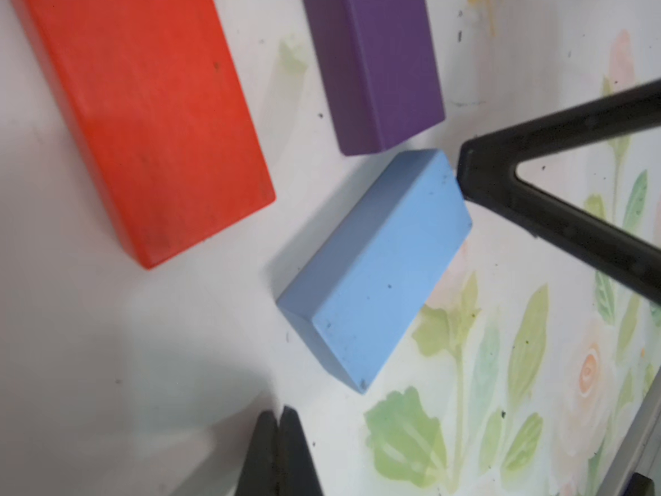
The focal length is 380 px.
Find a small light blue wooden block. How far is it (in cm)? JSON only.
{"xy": [351, 301], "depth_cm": 9.1}
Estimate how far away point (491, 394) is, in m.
0.158
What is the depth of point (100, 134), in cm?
6.0
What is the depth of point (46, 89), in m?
0.067
